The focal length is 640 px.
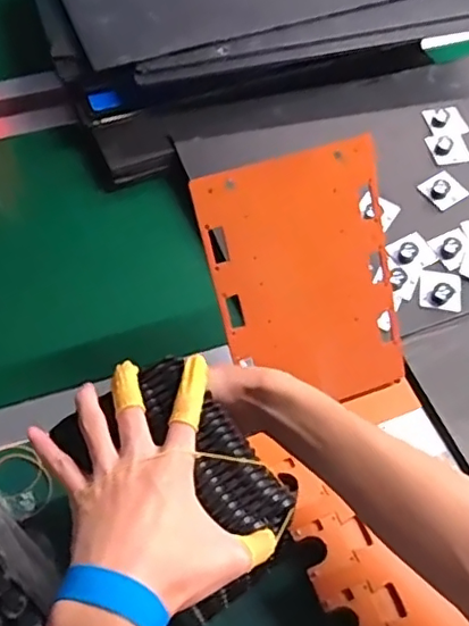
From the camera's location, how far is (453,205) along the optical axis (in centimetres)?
77.3

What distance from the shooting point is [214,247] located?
1.736 ft

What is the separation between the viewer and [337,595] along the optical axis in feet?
1.714

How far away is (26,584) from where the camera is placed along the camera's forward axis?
0.522m

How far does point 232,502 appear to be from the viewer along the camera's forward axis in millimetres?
410

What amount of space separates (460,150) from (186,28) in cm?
38.4

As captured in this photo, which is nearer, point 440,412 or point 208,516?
point 208,516

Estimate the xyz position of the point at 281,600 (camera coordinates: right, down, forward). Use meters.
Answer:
(0.041, 0.248, 0.547)

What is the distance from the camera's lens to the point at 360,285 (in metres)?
0.572

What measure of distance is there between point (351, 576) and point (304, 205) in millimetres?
313

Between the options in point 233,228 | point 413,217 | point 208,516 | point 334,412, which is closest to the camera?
point 208,516

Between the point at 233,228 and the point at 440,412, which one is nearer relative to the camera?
the point at 233,228

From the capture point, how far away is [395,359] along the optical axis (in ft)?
1.999

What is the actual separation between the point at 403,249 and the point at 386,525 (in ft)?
1.182

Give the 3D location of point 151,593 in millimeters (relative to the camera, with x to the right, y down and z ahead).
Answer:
(-42, 144, 327)

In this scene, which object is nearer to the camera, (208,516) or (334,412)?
(208,516)

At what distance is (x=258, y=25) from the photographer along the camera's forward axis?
0.821 metres

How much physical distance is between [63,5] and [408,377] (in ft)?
2.166

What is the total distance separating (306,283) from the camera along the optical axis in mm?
562

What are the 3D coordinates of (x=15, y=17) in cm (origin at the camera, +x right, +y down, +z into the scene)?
(-34.9, -47.0, 102.6)

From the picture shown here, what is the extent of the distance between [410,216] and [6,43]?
0.697 metres

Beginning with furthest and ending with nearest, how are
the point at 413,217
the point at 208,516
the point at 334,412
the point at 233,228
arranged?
the point at 413,217, the point at 233,228, the point at 334,412, the point at 208,516

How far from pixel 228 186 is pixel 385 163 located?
352 millimetres
